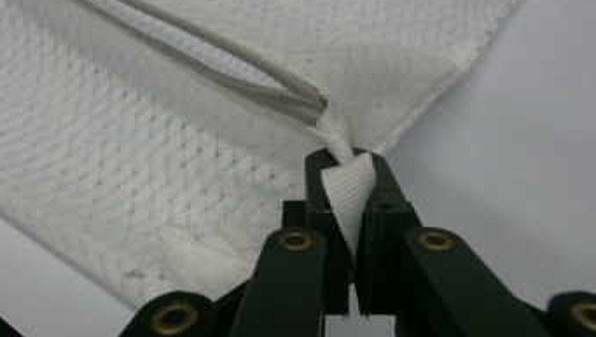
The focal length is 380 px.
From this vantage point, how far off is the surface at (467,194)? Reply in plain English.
That's 0.149 m.
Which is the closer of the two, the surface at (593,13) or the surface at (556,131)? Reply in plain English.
That's the surface at (556,131).
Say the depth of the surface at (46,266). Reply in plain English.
The camera is 0.136 m from the surface at (46,266).
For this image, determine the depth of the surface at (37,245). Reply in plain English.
Looks like 0.133 m.
